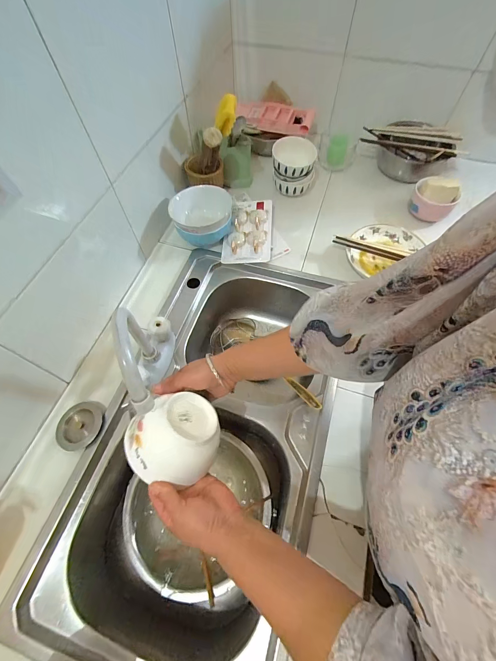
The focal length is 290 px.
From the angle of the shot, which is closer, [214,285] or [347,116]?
[214,285]

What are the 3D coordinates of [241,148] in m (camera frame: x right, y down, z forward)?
(-0.017, -0.472, 0.758)

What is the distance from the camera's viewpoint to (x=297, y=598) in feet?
0.909

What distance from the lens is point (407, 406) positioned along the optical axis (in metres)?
0.262

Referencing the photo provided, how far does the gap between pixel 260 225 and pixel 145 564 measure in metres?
0.744

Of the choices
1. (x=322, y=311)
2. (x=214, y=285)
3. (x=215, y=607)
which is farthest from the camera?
(x=214, y=285)

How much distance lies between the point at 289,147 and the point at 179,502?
2.659 feet

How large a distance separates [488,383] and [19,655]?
67.0 centimetres

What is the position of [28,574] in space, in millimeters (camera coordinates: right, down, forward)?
(-326, 362, 435)

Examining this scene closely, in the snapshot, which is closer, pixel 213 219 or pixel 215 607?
pixel 215 607

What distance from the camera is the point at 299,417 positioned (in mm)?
535

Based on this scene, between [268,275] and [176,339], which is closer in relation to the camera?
[176,339]

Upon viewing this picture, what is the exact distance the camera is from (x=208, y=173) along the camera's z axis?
75.8 centimetres

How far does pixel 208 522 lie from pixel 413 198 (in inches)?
32.64

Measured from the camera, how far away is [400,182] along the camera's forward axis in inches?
33.34

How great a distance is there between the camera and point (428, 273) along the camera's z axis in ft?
0.824

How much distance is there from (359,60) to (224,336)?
917 mm

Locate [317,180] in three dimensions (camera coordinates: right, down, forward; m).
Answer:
(0.204, -0.442, 0.861)

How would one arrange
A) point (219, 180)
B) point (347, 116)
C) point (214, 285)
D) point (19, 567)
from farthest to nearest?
point (347, 116)
point (219, 180)
point (214, 285)
point (19, 567)

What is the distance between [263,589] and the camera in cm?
28.6

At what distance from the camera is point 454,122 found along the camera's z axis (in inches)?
31.20

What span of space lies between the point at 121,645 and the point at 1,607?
0.179 m

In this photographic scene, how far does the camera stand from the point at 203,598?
20.18 inches
